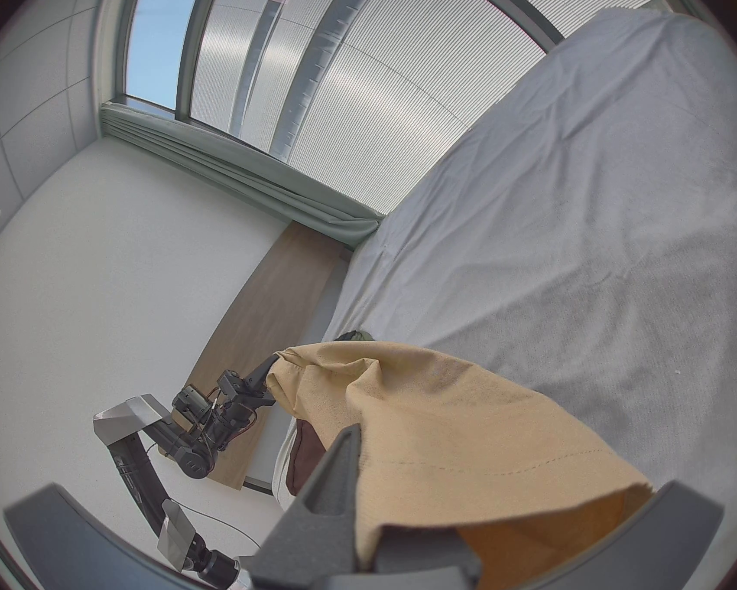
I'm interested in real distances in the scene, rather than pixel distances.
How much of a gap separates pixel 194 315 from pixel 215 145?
1.009 m

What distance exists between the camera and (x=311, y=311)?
1199 millimetres

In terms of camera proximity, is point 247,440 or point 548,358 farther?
point 247,440

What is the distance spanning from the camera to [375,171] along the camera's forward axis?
117.5cm

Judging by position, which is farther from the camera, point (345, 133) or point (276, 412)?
point (345, 133)

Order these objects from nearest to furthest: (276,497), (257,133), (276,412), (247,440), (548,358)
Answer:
(548,358) → (276,497) → (247,440) → (276,412) → (257,133)

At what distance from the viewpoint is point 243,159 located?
110.4 cm

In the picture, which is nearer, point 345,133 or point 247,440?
point 247,440

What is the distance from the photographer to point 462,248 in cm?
44.7

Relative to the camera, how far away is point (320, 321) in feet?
3.972

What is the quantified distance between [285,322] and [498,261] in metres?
1.008

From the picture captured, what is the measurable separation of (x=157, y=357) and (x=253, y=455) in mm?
612

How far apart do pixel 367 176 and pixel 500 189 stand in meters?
0.949

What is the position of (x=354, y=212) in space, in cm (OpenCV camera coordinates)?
(-8.4, -49.7, 131.0)

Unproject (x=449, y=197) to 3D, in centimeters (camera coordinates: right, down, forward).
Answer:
(24.3, -29.5, 63.4)

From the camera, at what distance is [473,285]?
363 millimetres

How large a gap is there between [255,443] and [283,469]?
0.196 meters

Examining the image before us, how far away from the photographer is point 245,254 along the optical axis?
120.7 centimetres

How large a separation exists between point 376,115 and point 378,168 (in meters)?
0.285

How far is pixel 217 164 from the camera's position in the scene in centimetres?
111.5

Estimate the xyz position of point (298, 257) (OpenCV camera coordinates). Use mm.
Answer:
(-419, -227, 1313)

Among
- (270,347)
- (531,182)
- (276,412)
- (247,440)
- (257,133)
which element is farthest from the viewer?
(257,133)

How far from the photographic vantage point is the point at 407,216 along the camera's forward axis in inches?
36.25
